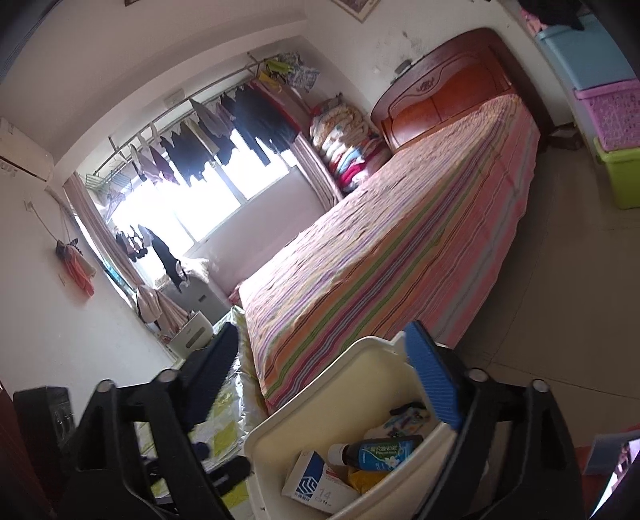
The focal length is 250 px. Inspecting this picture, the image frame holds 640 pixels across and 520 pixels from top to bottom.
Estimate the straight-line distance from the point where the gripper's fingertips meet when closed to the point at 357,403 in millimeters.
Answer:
188

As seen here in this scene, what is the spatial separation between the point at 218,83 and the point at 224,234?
1800 millimetres

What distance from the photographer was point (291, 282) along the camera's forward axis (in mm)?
709

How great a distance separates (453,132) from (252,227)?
2364mm

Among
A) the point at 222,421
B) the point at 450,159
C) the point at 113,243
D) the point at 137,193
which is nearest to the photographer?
the point at 222,421

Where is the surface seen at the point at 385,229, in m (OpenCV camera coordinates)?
(0.151, -0.079, 0.575)

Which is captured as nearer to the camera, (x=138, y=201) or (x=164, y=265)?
(x=164, y=265)

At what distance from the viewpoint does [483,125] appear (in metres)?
0.832

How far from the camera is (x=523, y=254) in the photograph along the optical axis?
0.759 m

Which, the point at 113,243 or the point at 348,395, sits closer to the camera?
the point at 348,395

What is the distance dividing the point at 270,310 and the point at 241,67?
9.685 ft

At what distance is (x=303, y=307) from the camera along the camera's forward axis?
49.2 cm

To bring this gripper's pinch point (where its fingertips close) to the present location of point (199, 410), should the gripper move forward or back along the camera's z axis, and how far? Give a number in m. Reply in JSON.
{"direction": "back", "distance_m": 0.058}

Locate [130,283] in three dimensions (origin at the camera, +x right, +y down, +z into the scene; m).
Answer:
(-1.561, 0.176, 1.552)

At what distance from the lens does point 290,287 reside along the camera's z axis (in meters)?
0.669

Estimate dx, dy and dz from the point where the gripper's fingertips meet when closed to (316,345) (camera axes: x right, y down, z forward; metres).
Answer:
(-0.011, 0.116, 0.302)

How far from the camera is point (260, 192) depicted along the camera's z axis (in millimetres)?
2889

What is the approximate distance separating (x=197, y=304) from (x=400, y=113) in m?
2.628

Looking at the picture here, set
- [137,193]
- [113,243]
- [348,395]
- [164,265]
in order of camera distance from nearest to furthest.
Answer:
[348,395] < [113,243] < [164,265] < [137,193]

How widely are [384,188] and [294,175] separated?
2192 mm

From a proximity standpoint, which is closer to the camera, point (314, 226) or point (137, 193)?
point (314, 226)

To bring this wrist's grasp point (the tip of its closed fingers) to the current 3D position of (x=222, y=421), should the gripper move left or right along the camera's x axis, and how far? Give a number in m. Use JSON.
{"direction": "left", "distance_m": 0.158}

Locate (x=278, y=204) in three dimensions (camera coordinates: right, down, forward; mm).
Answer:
(-536, -712, 2961)

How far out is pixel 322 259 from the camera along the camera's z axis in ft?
2.285

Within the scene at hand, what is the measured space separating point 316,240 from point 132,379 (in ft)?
4.079

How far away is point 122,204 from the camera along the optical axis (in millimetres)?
2178

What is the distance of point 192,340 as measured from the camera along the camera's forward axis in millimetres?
814
